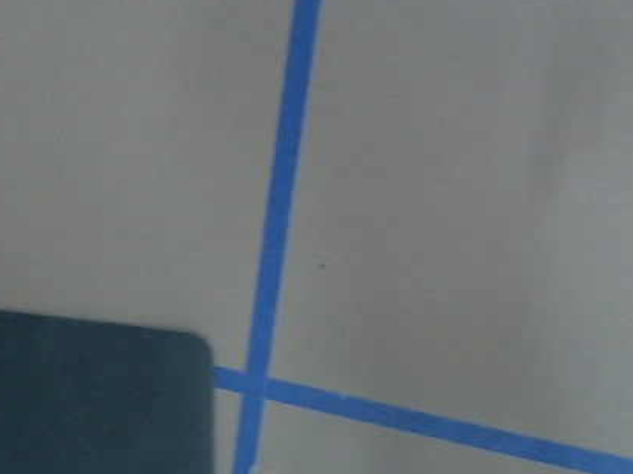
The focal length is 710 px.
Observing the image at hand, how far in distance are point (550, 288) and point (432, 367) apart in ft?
0.183

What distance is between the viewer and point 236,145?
0.276m

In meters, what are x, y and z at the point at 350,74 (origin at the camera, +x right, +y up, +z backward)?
(0.012, 0.059, -0.257)

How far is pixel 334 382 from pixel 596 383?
10.2 cm

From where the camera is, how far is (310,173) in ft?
0.888

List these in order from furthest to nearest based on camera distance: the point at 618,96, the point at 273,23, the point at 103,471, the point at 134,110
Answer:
the point at 103,471 > the point at 134,110 > the point at 273,23 > the point at 618,96

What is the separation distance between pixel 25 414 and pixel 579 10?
0.945 feet

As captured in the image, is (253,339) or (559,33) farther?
(253,339)

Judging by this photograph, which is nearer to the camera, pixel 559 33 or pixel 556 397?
pixel 559 33

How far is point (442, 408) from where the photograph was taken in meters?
0.280

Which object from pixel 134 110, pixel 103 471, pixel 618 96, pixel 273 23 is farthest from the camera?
pixel 103 471

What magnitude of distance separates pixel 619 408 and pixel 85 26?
25.1 cm

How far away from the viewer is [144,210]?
11.58 inches

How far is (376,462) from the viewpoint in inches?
11.58

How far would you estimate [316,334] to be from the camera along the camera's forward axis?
0.287 meters

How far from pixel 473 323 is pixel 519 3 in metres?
0.118

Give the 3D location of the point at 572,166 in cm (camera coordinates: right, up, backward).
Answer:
(9.0, 2.5, -24.4)

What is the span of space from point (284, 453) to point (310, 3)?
0.183 metres

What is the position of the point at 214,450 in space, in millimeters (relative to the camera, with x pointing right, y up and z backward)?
(-43, -92, -313)

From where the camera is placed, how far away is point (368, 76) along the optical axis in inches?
10.05

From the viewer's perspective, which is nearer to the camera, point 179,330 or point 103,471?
point 179,330

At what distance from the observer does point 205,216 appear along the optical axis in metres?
0.287

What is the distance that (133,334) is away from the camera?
1.012 feet
